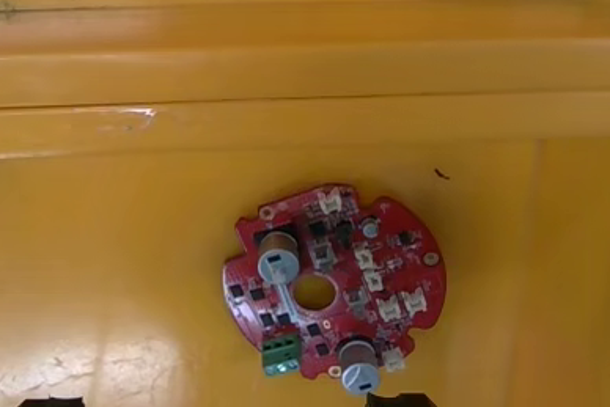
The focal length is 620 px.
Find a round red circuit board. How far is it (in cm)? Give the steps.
Location: (382, 271)
Endpoints: (225, 292), (444, 268)
Size in the image = √((444 - 225)² + (292 - 268)²) = 220 px
Real size ≈ 9.1 cm
Depth = focal length · real size / size in the image = 620 · 9.1 / 220 = 25.6 cm
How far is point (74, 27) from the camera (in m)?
0.213
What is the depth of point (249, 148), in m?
0.179
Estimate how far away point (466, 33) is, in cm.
18.4
